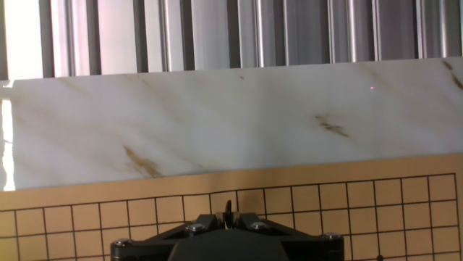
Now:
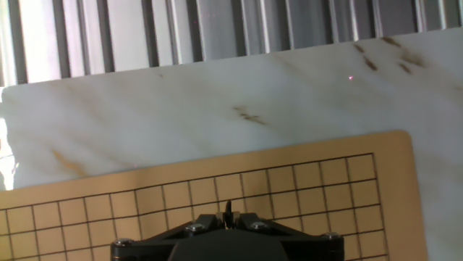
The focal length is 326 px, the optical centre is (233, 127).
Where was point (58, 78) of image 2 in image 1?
[135, 72]
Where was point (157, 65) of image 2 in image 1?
[238, 66]
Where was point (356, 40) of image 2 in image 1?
[444, 57]
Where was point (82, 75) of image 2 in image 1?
[160, 71]
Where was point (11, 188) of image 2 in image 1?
[77, 183]
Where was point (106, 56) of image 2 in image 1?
[186, 53]
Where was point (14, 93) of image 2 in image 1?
[87, 84]
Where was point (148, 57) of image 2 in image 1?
[229, 58]
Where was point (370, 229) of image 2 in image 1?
[446, 250]
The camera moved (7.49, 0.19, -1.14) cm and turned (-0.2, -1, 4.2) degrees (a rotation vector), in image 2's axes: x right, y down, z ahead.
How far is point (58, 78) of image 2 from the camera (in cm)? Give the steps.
Match in image 1: (135, 72)
Lens distortion: small
Corrected for the turn = (135, 72) rotated by (0.2, 1, -4.2) degrees = (137, 78)
Shift in x = 137 - 58 = 79 px
Pixels from centre = 137 - 233 = -96 px
Depth = (focal length × move right - pixels from centre × move ahead) / shift = (326 × 7.49 - (-96) × (-1.14)) / 79 = (2441.74 - 109.44) / 79 = 2332.3 / 79 = 29.5 cm
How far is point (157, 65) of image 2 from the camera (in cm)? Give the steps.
Match in image 1: (238, 66)
Lens distortion: small
Corrected for the turn = (238, 66) rotated by (0.2, 1, -4.2) degrees = (239, 64)
Shift in x = 239 - 157 = 82 px
Pixels from centre = 239 - 233 = 6 px
Depth = (focal length × move right - pixels from centre × move ahead) / shift = (326 × 7.49 - 6 × (-1.14)) / 82 = (2441.74 - (-6.84)) / 82 = 2448.58 / 82 = 29.9 cm
